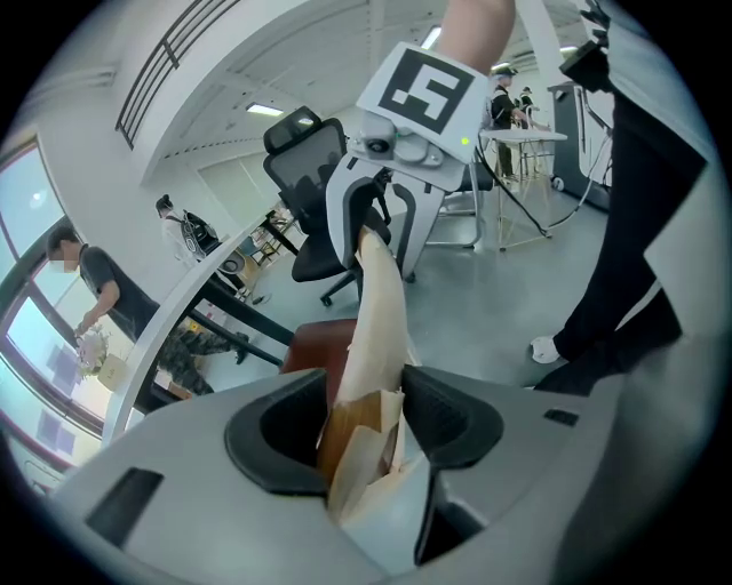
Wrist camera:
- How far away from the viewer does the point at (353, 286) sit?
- It's 48.7 inches away.
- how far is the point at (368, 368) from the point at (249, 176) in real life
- 215.8 inches or so.
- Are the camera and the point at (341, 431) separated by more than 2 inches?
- yes
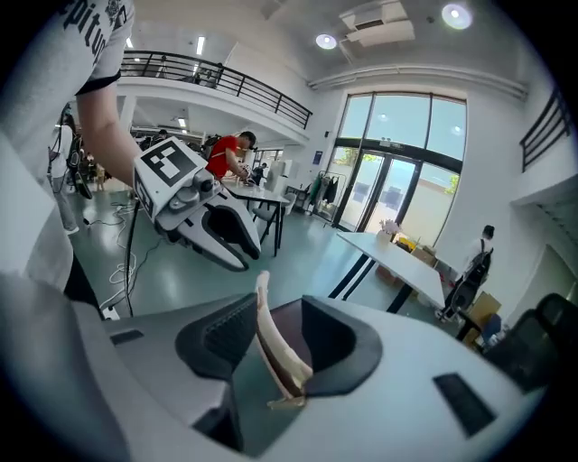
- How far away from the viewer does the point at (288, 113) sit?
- It's 144.1 inches away.
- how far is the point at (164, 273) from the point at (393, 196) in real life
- 168.3 inches or so.
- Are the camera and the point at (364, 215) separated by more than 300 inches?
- no
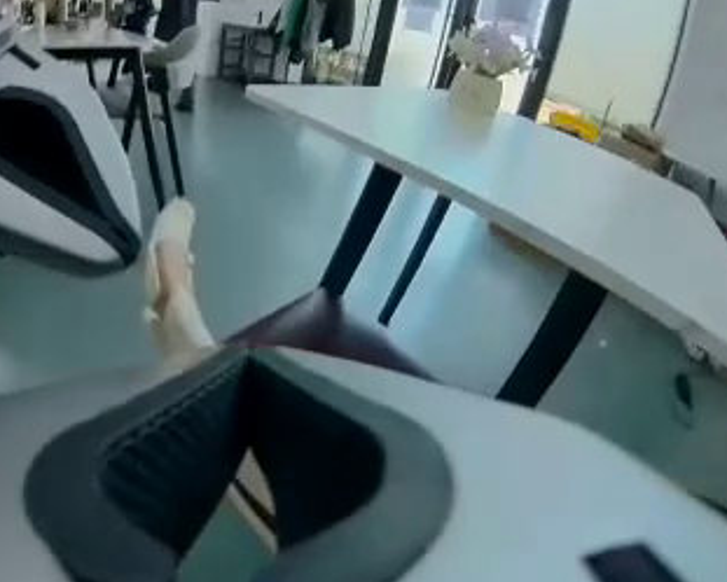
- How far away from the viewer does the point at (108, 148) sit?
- It's 4.7 inches away.
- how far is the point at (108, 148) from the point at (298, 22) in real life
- 152.8 inches or so.
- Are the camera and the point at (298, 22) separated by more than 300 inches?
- no
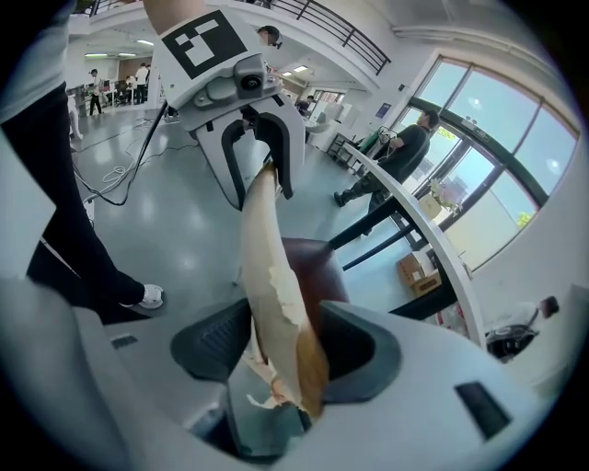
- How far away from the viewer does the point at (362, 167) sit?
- It's 136.9 inches away.
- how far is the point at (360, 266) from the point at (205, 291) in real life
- 51.5 inches or so.
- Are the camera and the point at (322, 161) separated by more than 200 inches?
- no
